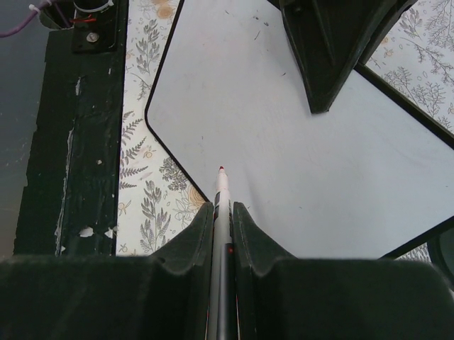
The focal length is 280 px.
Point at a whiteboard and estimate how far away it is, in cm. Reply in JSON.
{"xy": [350, 180], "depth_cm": 20.8}
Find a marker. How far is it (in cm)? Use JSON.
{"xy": [223, 212], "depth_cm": 14.0}
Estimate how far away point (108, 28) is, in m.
0.438
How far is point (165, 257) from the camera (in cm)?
7.5
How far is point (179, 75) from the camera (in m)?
0.301
